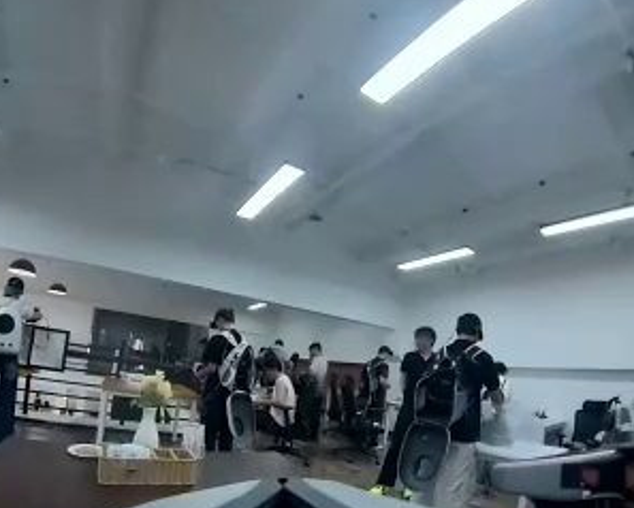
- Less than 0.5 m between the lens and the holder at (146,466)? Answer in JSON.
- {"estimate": false}
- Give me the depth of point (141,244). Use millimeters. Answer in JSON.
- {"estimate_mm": 4072}
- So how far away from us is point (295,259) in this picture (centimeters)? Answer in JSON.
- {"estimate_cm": 532.1}
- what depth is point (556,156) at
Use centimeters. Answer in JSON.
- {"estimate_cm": 311.6}
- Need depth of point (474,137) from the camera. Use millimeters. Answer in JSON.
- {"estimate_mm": 3197}
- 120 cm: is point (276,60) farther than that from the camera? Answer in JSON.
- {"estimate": true}
